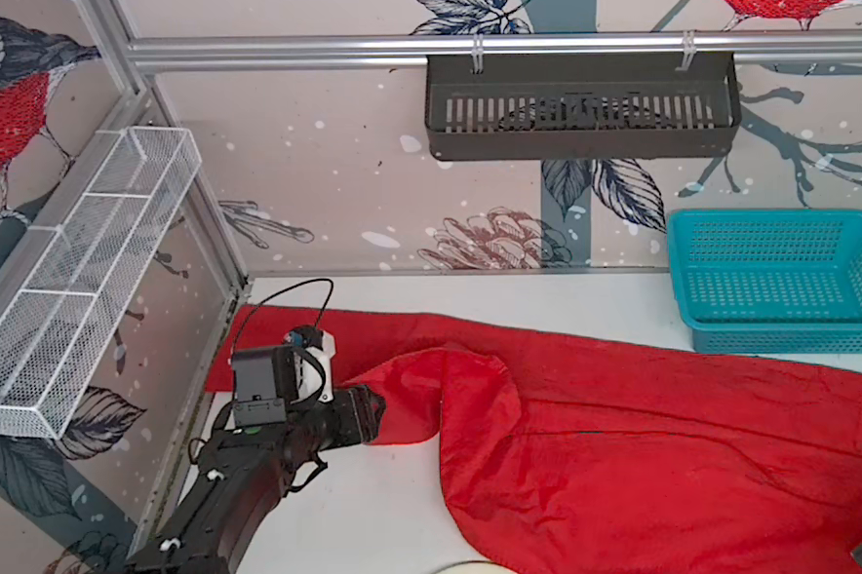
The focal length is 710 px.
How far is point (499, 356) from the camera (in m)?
1.009
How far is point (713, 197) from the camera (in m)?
1.186
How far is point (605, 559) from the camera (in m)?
0.896
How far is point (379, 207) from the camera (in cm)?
120.8
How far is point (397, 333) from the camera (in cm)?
115.4
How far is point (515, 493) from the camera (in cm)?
97.1
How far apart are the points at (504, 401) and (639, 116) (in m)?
0.487
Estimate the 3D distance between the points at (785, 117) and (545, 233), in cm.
43.0
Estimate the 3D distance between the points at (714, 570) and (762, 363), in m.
0.355
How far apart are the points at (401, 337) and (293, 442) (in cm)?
48.3
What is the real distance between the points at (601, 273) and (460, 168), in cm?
32.3
